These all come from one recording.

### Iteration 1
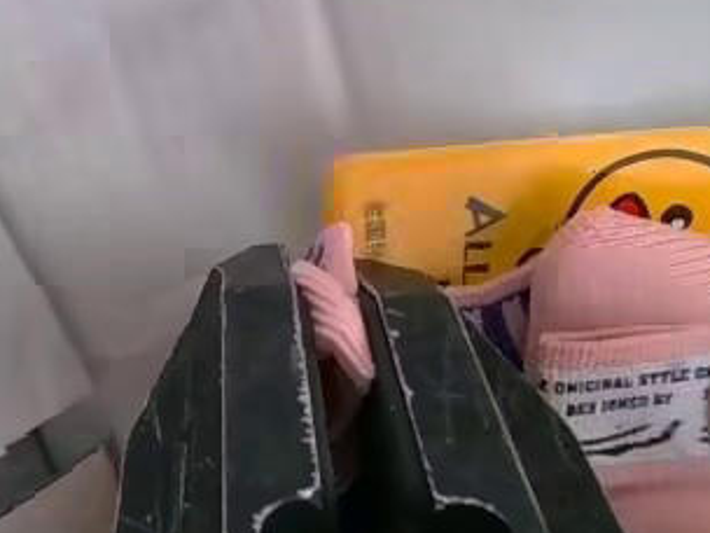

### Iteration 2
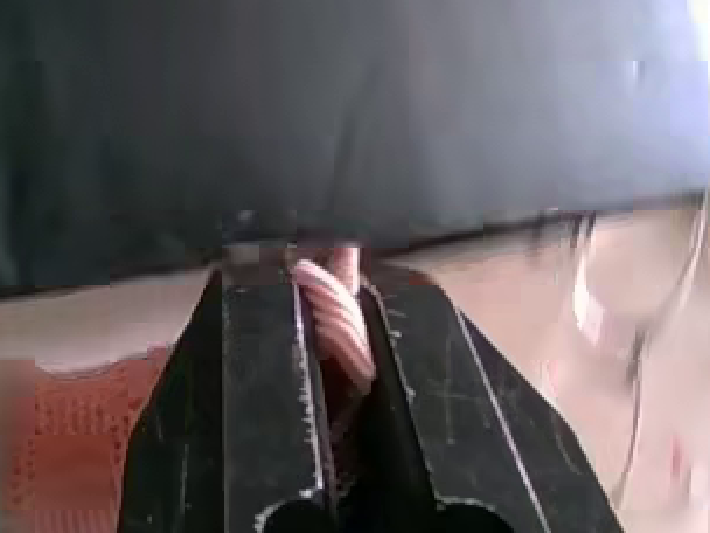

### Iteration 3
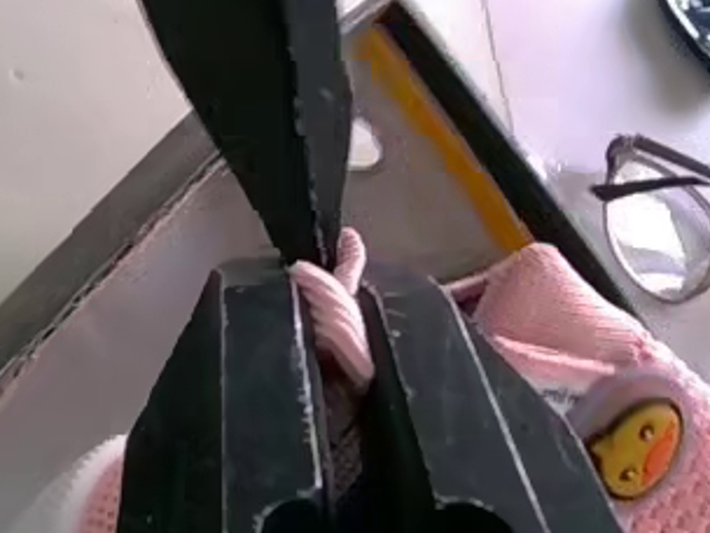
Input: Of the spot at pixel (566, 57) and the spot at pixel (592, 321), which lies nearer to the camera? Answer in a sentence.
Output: The spot at pixel (592, 321) is in front.
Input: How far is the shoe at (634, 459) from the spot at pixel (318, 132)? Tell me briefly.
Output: ~5.1 cm
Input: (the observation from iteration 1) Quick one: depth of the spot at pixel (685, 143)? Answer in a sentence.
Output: It's roughly 10.8 cm from the lens.
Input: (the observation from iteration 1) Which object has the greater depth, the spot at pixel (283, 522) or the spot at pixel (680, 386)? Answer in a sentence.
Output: That's the spot at pixel (680, 386).
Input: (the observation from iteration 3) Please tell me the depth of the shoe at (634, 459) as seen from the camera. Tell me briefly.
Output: Roughly 10.6 cm from the viewpoint.
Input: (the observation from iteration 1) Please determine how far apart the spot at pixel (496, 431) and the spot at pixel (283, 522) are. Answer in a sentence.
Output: It comes to 1.9 cm.
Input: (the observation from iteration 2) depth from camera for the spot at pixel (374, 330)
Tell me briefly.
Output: 8.3 cm from the camera.
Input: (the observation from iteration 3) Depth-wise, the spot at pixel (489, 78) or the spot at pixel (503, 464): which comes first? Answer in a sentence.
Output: That's the spot at pixel (503, 464).
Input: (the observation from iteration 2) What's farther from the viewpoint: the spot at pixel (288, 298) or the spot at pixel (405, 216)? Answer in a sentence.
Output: The spot at pixel (405, 216), it's more distant.
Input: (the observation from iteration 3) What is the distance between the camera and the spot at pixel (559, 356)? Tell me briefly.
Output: Roughly 12.0 cm from the viewpoint.
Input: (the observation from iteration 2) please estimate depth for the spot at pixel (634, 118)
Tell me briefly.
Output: Roughly 31.3 cm from the viewpoint.
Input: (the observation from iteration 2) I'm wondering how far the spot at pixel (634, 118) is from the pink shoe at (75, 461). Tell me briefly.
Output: ~24.6 cm
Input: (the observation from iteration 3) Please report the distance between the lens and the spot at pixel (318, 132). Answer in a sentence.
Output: Its depth is about 9.4 cm.
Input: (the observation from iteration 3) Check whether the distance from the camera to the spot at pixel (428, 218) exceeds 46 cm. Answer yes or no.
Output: No
